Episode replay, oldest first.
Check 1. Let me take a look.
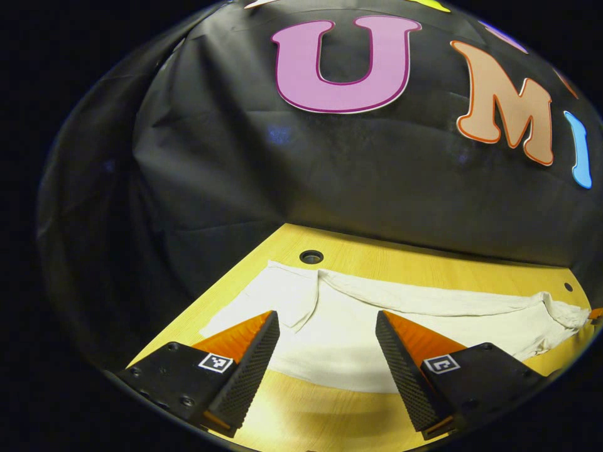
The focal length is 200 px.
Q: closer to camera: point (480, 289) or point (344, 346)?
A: Going with point (344, 346).
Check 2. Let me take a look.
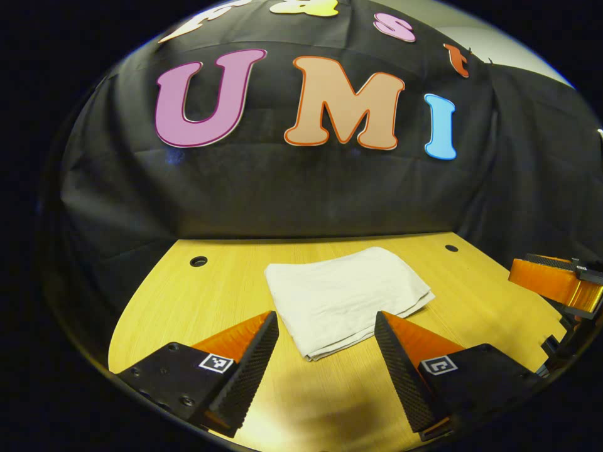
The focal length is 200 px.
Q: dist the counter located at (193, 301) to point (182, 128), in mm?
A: Close to 462 mm.
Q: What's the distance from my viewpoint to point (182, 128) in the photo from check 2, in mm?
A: The depth is 385 mm.
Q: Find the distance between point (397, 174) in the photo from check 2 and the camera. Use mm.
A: I'd say 522 mm.
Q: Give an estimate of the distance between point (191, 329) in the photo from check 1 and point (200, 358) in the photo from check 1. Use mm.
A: Best guess: 228 mm.
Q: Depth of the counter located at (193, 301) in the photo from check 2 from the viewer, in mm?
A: Its depth is about 365 mm.
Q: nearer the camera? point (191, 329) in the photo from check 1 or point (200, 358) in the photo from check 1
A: Point (200, 358) in the photo from check 1 is nearer the lens.
